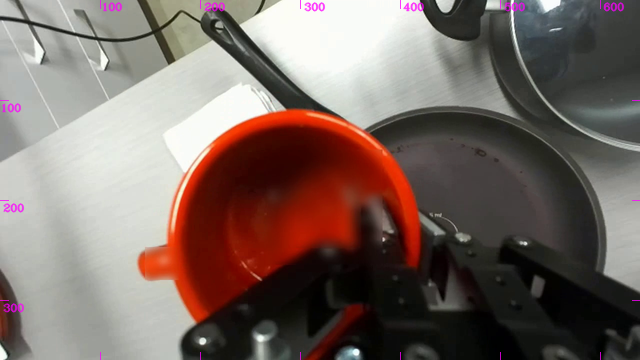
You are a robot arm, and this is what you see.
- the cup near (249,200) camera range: 8.0 inches
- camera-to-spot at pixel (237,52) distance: 14.8 inches
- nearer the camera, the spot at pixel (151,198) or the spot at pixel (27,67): The spot at pixel (151,198)
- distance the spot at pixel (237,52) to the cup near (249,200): 9.1 inches
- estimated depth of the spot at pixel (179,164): 19.6 inches
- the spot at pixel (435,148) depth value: 16.8 inches
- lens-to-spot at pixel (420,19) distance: 15.9 inches
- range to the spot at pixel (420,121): 15.4 inches
